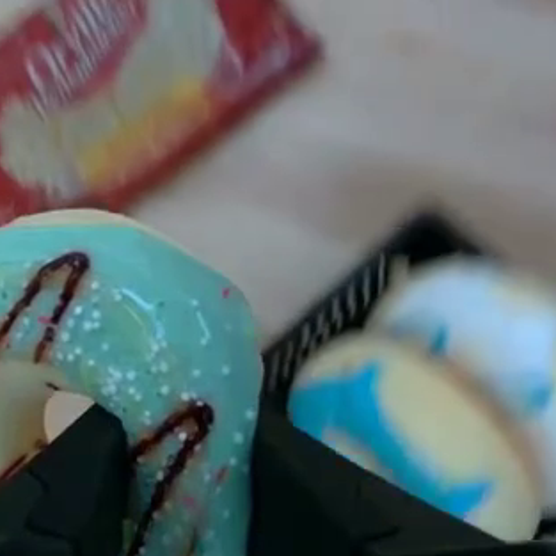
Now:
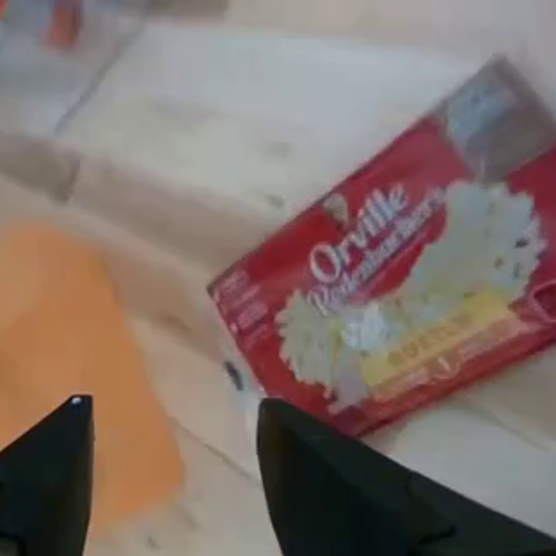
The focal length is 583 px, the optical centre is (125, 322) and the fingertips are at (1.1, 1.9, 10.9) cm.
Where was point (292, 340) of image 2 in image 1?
[12, 145]
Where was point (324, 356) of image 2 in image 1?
[44, 155]
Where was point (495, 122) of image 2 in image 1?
out of view
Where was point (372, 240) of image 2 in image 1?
[86, 42]
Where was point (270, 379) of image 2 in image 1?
out of view
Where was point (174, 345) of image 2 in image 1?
out of view
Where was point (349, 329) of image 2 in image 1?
[67, 128]
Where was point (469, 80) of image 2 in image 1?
out of view
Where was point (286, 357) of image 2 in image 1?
[8, 163]
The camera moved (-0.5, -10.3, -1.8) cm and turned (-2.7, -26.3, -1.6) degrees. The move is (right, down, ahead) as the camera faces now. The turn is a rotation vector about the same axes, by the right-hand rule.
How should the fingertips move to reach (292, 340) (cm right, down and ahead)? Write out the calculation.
Match in image 1: (12, 145)
Lens distortion: small
Without the rotation = (12, 145) rotated by (2.7, 26.3, 1.6) degrees = (291, 111)
Parallax in y = 111 - 340 = -229 px
Pixels from centre = 111 - 322 = -211 px
Depth = (focal length * move down - pixels from centre * move ahead) / parallax = (583 * (-10.3) - (-211) * (-1.8)) / (-229) = (-6004.9 - 379.8) / (-229) = -6384.7 / (-229) = 27.9 cm
Right of the camera = (x - centre x) * depth / focal length = (292 - 125) * 27.9 / 583 = 8.0 cm
Down from the camera = (y - centre y) * depth / focal length = (340 - 322) * 27.9 / 583 = 0.9 cm
Offset = (right, down, depth) - fingertips = (8.0, 0.9, 27.9) - (1.1, 1.9, 10.9) = (6.9, -1.0, 17.0) cm
Between the fingers? no
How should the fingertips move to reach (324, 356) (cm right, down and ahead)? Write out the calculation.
Match in image 1: (44, 155)
Lens distortion: small
Without the rotation = (44, 155) rotated by (2.7, 26.3, 1.6) degrees = (325, 118)
Parallax in y = 118 - 356 = -238 px
Pixels from centre = 118 - 322 = -204 px
Depth = (focal length * move down - pixels from centre * move ahead) / parallax = (583 * (-10.3) - (-204) * (-1.8)) / (-238) = (-6004.9 - 367.2) / (-238) = -6372.1 / (-238) = 26.8 cm
Right of the camera = (x - centre x) * depth / focal length = (324 - 125) * 26.8 / 583 = 9.1 cm
Down from the camera = (y - centre y) * depth / focal length = (356 - 322) * 26.8 / 583 = 1.6 cm
Offset = (right, down, depth) - fingertips = (9.1, 1.6, 26.8) - (1.1, 1.9, 10.9) = (8.0, -0.3, 15.9) cm
Between the fingers? no
